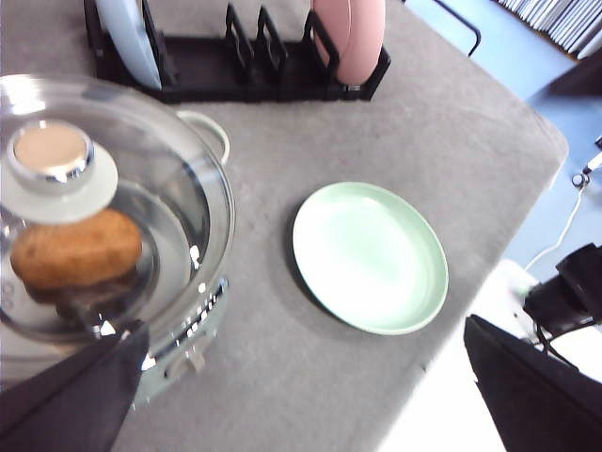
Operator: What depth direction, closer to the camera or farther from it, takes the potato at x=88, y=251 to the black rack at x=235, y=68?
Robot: farther
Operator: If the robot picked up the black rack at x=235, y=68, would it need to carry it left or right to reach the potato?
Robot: left
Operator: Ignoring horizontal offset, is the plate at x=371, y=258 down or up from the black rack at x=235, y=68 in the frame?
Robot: down
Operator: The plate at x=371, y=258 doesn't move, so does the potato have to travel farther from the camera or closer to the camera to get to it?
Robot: farther
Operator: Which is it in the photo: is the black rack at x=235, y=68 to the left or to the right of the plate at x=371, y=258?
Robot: left
